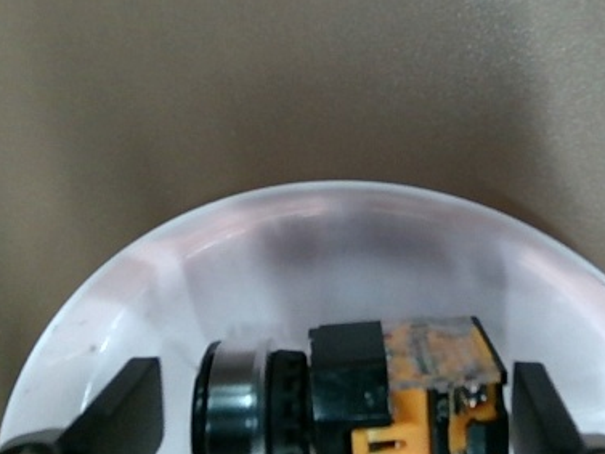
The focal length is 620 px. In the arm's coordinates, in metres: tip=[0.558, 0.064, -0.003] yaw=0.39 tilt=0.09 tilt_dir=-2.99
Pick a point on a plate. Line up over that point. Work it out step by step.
Plate: at (278, 262)
Spot straight below the gripper: (343, 379)
Offset right in the picture ≈ -0.016 m
Offset up in the picture ≈ 0.032 m
Picture right, in the arm's axes = (cos(yaw), sin(yaw)) = (cos(0.39), sin(0.39)) = (0.925, 0.380)
Picture up, in the arm's axes = (-sin(yaw), cos(yaw)) = (-0.380, 0.925)
Move = offset right · picture right + offset up · picture up = -0.016 · (0.925, 0.380) + 0.032 · (-0.380, 0.925) = (-0.027, 0.024) m
Goal = tip + move = (0.558, 0.064) + (-0.027, 0.024) = (0.531, 0.088) m
Distance to move = √((-0.027)² + 0.024²) = 0.036 m
Lined up before the move (within 0.02 m)? 0.036 ≥ 0.02, so no
